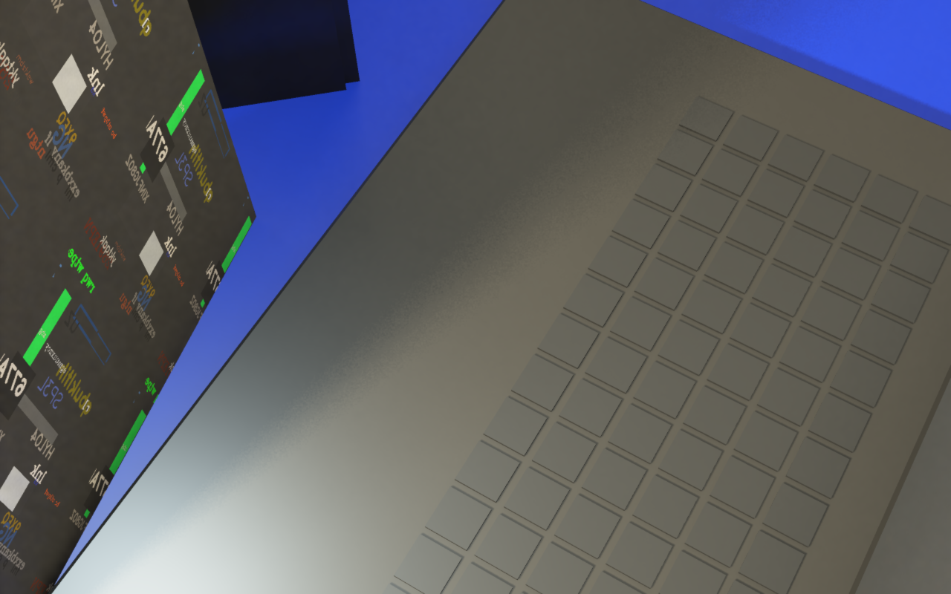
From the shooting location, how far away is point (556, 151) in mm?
470

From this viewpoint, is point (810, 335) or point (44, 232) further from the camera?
point (810, 335)

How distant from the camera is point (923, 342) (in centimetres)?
42.7

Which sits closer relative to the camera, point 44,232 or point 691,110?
point 44,232

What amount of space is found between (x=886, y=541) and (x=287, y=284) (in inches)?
8.79

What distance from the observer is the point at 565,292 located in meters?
0.439

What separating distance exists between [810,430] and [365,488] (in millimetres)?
152

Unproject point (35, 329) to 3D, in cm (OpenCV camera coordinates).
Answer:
(-12.4, 0.9, 34.0)

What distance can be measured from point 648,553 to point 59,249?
205 millimetres

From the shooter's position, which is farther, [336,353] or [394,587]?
[336,353]

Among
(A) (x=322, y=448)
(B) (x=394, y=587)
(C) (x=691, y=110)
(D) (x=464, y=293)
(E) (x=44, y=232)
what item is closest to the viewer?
(E) (x=44, y=232)

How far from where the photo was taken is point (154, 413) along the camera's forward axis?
1.414ft

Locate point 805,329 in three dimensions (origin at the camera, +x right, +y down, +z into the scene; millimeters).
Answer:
(118, 12, 430)

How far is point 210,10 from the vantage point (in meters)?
0.448

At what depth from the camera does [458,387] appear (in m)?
0.421

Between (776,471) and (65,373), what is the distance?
231mm

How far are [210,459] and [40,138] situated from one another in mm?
138

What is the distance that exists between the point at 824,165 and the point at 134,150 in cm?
25.9

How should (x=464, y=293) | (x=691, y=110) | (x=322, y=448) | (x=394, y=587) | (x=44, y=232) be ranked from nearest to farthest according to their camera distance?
1. (x=44, y=232)
2. (x=394, y=587)
3. (x=322, y=448)
4. (x=464, y=293)
5. (x=691, y=110)

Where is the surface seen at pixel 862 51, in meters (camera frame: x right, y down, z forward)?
(0.163, -0.103, 0.507)

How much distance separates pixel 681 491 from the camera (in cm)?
40.0

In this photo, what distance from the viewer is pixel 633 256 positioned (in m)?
0.445

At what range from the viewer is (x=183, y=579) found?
1.278ft
